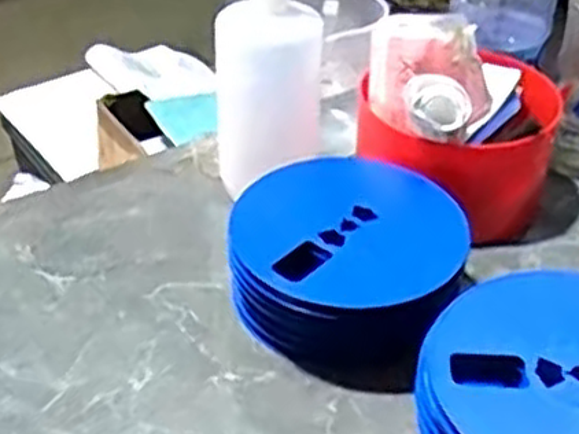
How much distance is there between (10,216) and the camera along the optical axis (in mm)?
802

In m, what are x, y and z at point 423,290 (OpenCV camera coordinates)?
(0.091, 0.050, 0.618)

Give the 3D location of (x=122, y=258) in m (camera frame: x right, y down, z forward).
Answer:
(-0.142, 0.036, 0.764)

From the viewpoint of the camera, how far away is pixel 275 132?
0.784m

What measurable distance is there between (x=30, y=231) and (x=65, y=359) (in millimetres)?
162

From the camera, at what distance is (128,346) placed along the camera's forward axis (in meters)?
0.679

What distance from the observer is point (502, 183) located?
0.752 m

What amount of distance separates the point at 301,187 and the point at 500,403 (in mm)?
246

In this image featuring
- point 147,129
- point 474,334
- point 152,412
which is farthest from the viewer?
point 147,129

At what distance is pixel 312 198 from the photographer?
684 millimetres

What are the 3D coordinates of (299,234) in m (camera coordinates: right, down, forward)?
(0.007, 0.013, 0.658)

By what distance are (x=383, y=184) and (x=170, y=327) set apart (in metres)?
0.201

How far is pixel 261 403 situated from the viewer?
25.12 inches

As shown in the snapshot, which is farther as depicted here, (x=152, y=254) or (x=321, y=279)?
(x=152, y=254)

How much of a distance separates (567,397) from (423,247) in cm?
17.0

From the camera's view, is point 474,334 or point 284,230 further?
point 284,230

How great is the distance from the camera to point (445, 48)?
745mm

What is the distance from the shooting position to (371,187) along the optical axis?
2.327 ft

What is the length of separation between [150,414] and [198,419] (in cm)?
3.4

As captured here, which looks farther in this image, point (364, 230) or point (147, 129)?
point (147, 129)

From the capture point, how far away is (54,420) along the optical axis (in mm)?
625

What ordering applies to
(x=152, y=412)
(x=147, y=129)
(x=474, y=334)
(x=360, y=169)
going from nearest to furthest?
(x=474, y=334)
(x=152, y=412)
(x=360, y=169)
(x=147, y=129)

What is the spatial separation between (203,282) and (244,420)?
0.505 ft
